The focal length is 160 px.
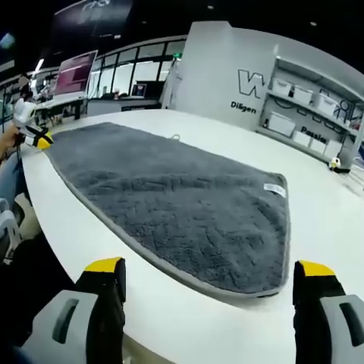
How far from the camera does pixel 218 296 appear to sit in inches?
4.58

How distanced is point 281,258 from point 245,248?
5.0cm

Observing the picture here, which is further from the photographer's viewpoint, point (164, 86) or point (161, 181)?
point (164, 86)

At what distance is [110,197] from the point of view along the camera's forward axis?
0.213 m

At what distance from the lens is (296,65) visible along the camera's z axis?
1.297 meters

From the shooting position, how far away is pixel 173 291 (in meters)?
0.119

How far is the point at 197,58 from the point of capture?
7.577 ft

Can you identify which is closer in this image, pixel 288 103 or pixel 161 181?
pixel 161 181

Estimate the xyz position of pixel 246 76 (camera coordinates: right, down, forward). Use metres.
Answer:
(1.025, -1.848, 2.159)

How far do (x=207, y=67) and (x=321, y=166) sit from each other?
2641 mm

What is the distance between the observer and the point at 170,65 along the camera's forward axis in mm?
2375

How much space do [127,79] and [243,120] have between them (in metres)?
3.781

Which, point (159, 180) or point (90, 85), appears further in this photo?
point (90, 85)

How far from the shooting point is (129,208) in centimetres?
20.0

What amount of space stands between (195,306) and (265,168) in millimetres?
406

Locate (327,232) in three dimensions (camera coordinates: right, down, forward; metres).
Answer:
(0.267, 0.094, 0.197)

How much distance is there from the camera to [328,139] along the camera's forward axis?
1.768 metres
